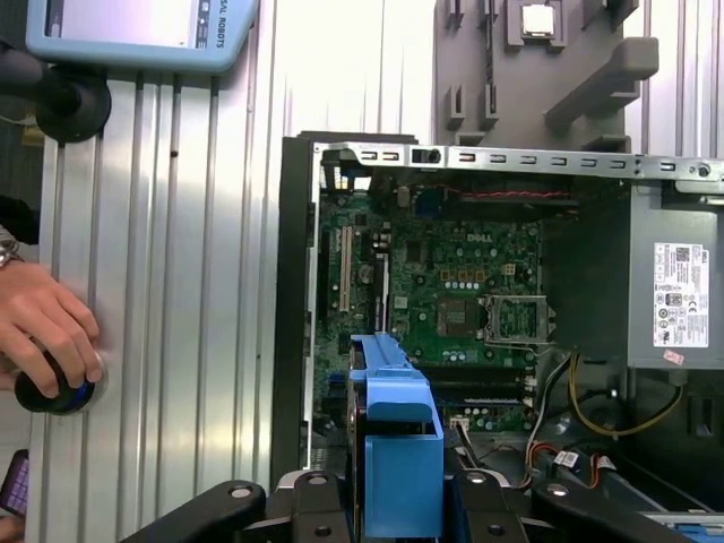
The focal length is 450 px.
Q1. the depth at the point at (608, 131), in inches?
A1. 19.3 in

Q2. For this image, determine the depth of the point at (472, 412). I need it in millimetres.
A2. 462 mm

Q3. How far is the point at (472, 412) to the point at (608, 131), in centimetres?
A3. 34.0 cm

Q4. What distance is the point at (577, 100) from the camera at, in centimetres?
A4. 42.8 cm

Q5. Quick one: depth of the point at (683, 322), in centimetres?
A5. 33.3 cm

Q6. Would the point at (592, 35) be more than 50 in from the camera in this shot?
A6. no

